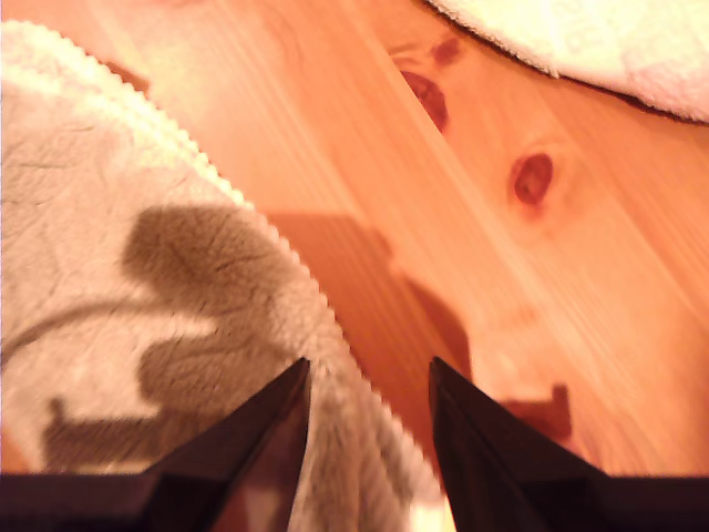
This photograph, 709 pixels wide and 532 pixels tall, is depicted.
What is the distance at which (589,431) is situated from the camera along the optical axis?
18.8 centimetres

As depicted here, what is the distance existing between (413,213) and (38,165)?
14.0cm

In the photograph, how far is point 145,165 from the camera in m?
0.18

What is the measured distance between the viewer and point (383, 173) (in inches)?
8.19

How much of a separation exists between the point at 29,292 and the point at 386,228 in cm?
12.9

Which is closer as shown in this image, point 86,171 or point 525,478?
point 525,478

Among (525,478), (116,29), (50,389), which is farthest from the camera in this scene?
(116,29)

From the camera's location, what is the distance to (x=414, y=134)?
0.696 feet

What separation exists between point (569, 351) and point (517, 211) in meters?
0.06

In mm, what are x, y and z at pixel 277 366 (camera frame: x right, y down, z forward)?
(-28, 34, 170)

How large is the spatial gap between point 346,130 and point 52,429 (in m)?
0.15

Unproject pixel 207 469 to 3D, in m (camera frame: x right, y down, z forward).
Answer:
(-0.024, 0.032, 0.079)

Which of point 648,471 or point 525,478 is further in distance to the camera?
point 648,471

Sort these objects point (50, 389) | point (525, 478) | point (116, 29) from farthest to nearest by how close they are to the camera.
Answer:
point (116, 29) > point (50, 389) > point (525, 478)

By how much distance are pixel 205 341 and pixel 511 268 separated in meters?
0.12

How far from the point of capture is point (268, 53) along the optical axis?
218mm

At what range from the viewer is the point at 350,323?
0.19 meters

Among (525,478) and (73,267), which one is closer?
(525,478)

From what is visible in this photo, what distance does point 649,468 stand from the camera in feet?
0.61

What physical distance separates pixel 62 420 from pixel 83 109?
0.11 m

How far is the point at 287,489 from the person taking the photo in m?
0.11

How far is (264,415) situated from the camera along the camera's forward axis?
98 millimetres

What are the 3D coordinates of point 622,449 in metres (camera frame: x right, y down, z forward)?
(0.096, 0.068, 0.187)
